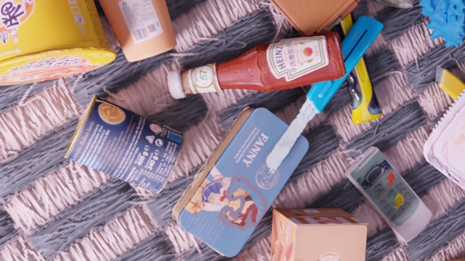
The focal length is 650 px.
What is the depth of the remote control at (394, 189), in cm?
87.1
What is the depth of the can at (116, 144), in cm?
72.5
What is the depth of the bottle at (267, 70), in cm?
75.9
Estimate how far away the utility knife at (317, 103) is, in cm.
78.6
